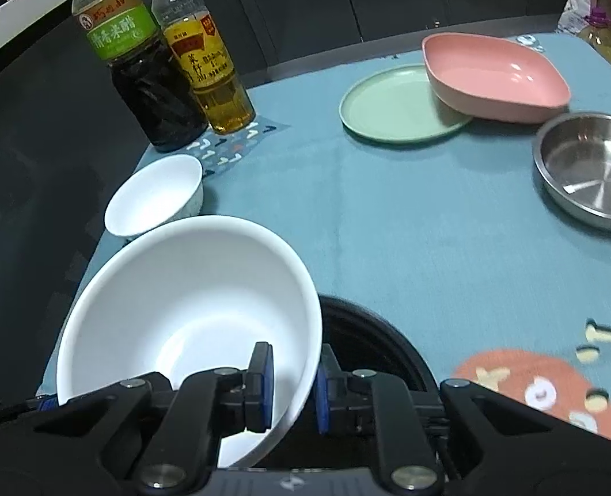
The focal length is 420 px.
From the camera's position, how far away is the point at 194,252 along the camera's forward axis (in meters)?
0.165

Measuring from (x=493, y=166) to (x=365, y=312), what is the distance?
183mm

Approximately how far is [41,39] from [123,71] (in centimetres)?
19.4

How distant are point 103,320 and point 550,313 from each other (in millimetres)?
232

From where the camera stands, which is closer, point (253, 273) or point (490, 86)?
point (253, 273)

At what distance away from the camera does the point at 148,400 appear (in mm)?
86

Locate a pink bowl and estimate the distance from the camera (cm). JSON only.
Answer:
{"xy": [491, 75], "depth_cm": 37.4}

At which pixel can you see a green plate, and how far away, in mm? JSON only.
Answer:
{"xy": [399, 104], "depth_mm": 393}

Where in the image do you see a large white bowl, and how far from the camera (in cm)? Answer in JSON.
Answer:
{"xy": [192, 294], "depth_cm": 17.2}

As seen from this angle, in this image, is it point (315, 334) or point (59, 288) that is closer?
point (315, 334)

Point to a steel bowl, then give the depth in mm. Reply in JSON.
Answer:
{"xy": [606, 170], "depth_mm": 267}

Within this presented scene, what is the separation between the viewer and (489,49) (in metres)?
0.373

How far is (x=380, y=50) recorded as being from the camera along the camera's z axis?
1458 millimetres

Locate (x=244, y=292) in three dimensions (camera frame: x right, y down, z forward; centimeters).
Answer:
(-2.4, 1.8, 16.7)

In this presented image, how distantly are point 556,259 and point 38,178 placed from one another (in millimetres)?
542

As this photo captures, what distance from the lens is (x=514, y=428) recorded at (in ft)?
0.237

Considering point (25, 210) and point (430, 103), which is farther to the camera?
point (25, 210)

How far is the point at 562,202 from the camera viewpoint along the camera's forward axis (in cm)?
24.9

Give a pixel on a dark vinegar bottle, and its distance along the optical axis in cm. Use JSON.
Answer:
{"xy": [137, 75], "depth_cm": 41.0}

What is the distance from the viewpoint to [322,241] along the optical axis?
1.023ft

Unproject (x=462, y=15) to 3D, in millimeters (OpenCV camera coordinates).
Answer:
(572, -837, 1311)

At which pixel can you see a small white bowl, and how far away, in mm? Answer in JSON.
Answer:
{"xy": [155, 196], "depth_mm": 388}

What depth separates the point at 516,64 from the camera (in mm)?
365
